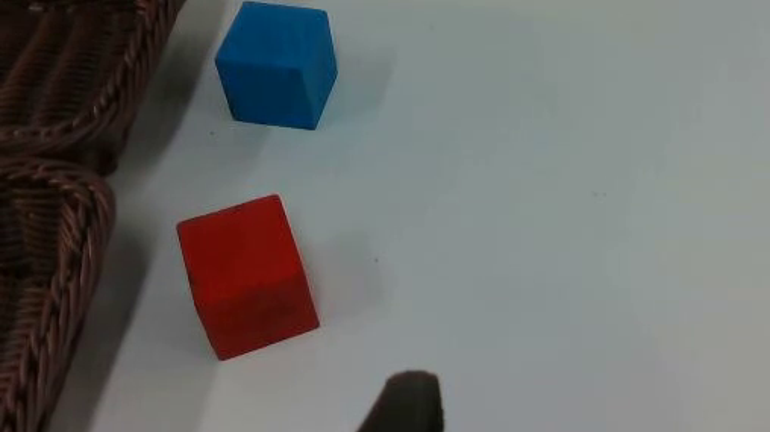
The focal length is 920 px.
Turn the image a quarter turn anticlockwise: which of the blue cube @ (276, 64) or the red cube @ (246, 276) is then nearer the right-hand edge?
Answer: the red cube
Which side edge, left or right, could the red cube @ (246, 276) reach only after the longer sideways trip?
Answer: right
